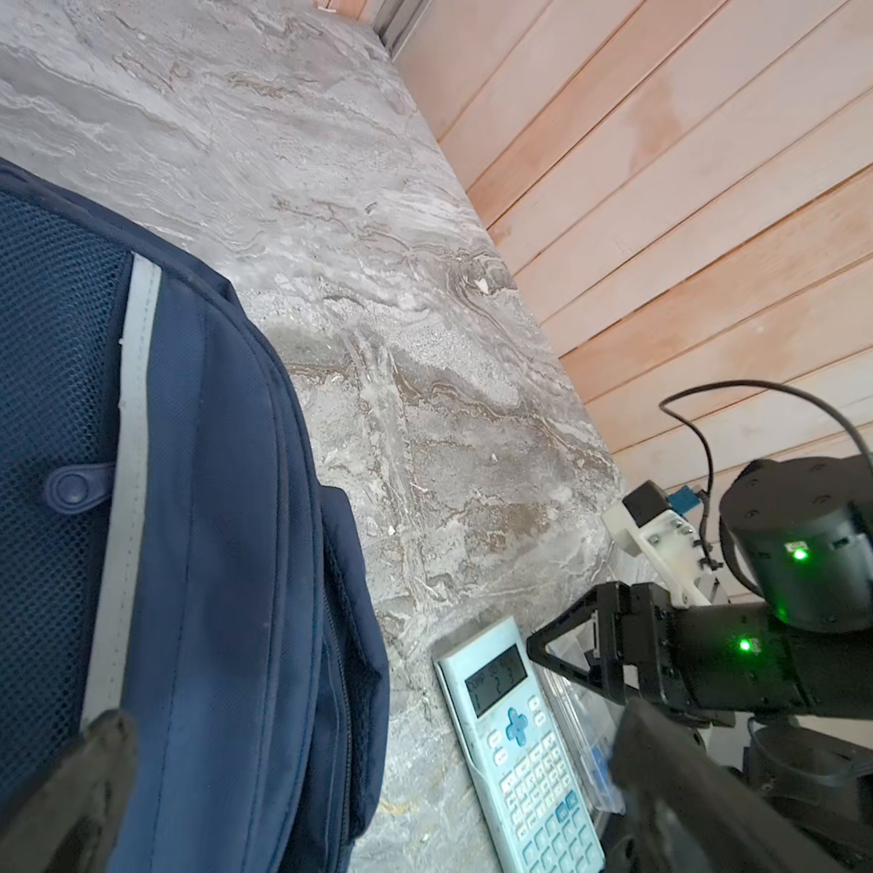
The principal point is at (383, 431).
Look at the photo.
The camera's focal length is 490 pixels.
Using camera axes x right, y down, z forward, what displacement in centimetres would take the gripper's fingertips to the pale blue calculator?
9.0, 12.5, 22.3
